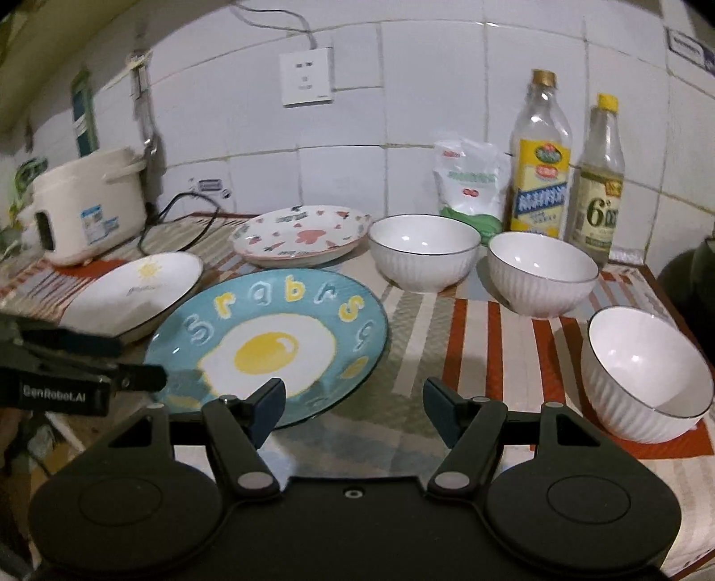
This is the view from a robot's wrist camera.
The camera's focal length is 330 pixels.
Tell me the distance from the camera to pixel (234, 182). A rough figure will do. Spell it out. fifty-eight centimetres
Tell me the distance from the camera to pixel (496, 86). A rough figure will do. Spell it out. thirty-six centimetres
Tell me the distance from the camera to pixel (95, 193). A rough figure will do. Spell it out. forty-seven centimetres
Tell me the distance from the camera to pixel (573, 335). A rough figure will do. Spell it out. twenty-seven centimetres
Tell me the distance from the camera to pixel (470, 393). A rough figure will do. Spell it out. twenty-three centimetres
Tell me the distance from the camera to pixel (198, 202). A rough figure will do. Spell it out. sixty-four centimetres
Looking at this photo, what's the depth of pixel (619, 254)? A rough figure will do. Spell it out. forty centimetres
what's the real distance pixel (198, 202) to pixel (234, 182)
A rough figure will do. Spell it out. twelve centimetres
